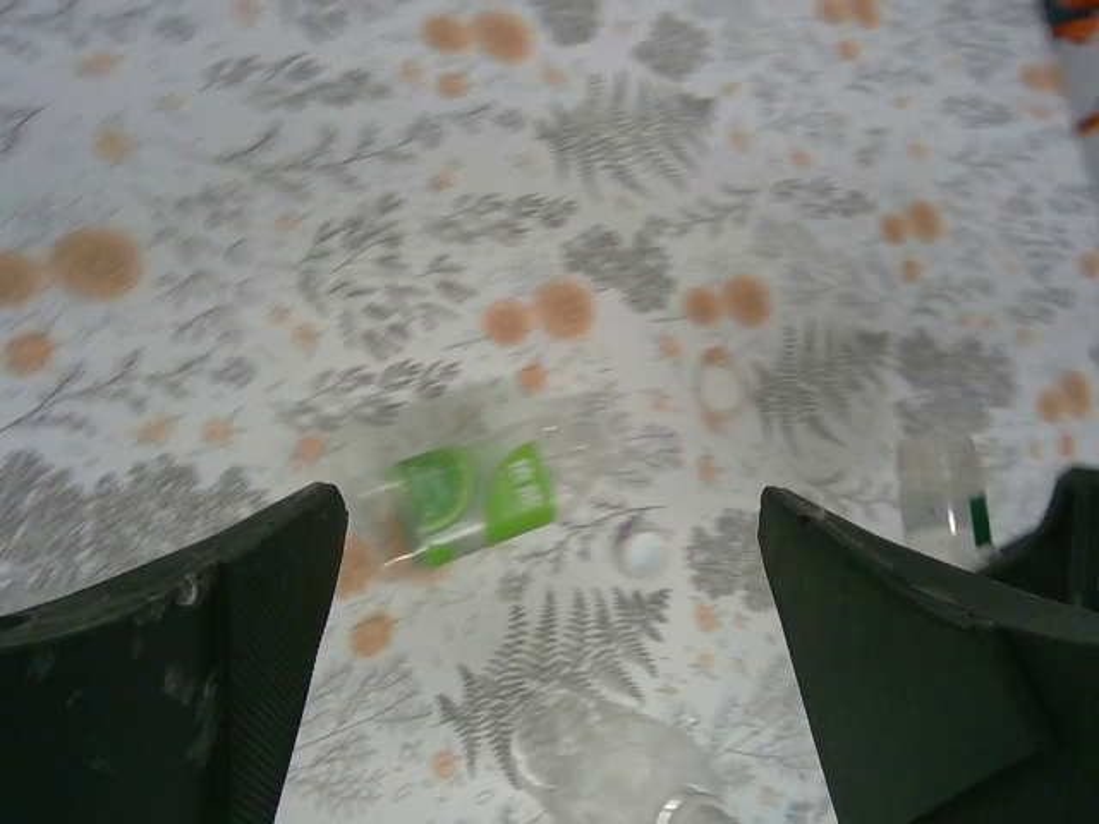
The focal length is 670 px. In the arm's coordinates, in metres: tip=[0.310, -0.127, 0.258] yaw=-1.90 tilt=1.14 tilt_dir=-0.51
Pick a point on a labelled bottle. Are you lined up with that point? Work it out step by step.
Labelled bottle: pixel (449, 502)
Spot straight below the gripper: (406, 540)
Gap right in the image: about 0.019 m
Gap up in the image: about 0.019 m
Image right, in the arm's axes = (cos(yaw), sin(yaw)) = (cos(-1.90), sin(-1.90)) = (-0.323, -0.946)
Image up, in the arm's axes = (-sin(yaw), cos(yaw)) = (0.946, -0.323)
Move = gap right * image right + gap up * image up = 0.019 * (-0.323, -0.946) + 0.019 * (0.946, -0.323) = (0.012, -0.024) m
New position = tip + move = (0.310, -0.127) + (0.012, -0.024) = (0.322, -0.151) m
Length of the move = sqrt(0.012^2 + (-0.024)^2) = 0.027 m
Lined up (within 0.02 m)? 0.027 >= 0.02, so no
